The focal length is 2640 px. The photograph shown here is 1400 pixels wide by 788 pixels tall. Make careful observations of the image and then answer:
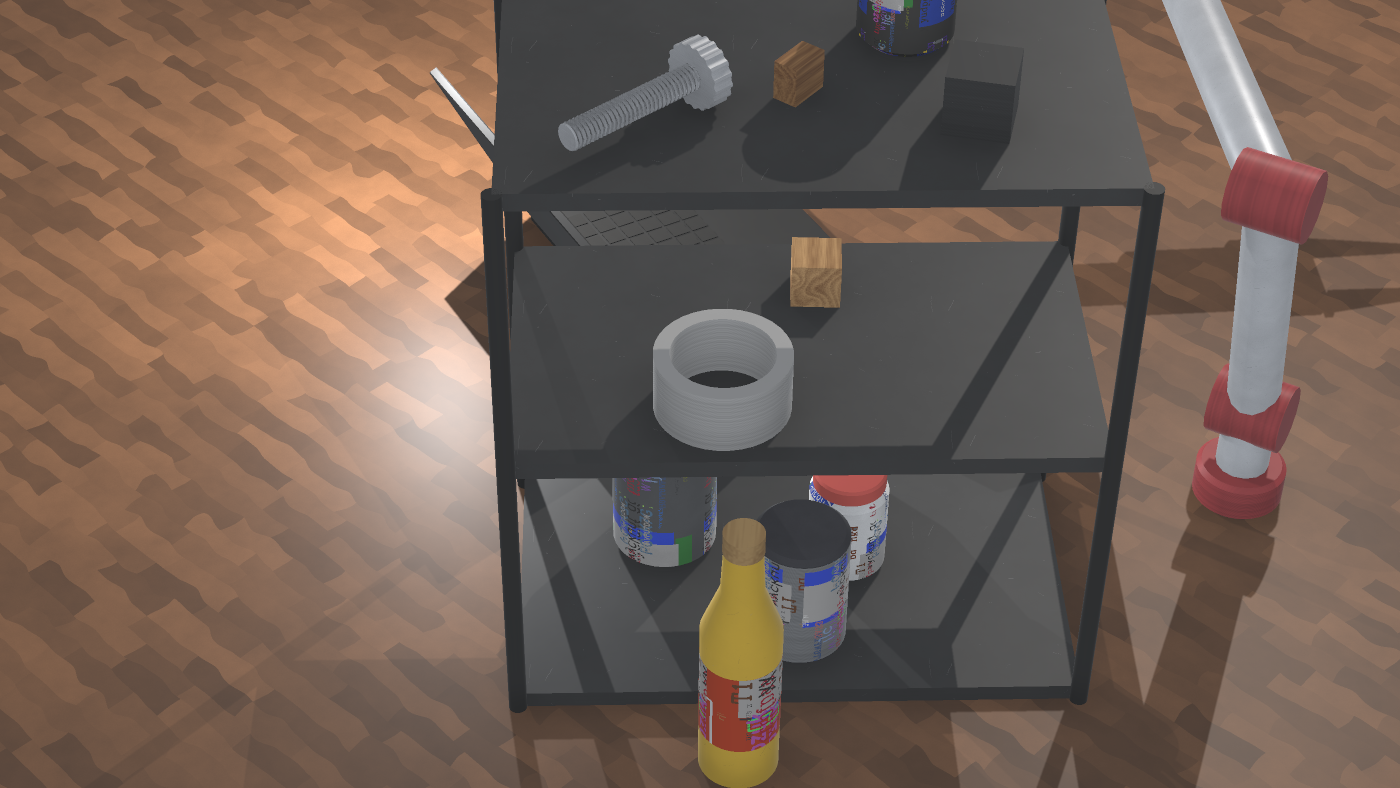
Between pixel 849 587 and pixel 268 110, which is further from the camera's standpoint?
pixel 268 110

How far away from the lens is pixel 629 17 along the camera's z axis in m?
1.851

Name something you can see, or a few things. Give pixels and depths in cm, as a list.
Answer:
- bottle (740, 666): 186.0 cm

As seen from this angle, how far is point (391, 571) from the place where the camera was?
6.936 ft

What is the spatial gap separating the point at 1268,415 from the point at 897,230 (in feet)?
1.577

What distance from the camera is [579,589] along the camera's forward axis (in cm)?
208.1

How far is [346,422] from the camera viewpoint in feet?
7.383

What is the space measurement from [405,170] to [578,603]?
24.53 inches

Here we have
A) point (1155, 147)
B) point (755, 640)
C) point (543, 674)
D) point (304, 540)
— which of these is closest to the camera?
point (755, 640)

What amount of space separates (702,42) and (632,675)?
52.3cm

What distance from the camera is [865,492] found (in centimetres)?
202.8

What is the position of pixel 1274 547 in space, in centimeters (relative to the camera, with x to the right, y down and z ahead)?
(46.6, 12.5, 214.4)

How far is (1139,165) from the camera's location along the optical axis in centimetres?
172.2

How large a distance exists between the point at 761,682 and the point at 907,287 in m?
0.331

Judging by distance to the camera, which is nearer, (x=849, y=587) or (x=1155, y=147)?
(x=849, y=587)

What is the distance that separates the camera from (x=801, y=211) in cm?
246.4

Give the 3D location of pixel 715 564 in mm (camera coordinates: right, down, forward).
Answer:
(12, 136, 2103)

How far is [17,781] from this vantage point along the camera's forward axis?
194.4cm
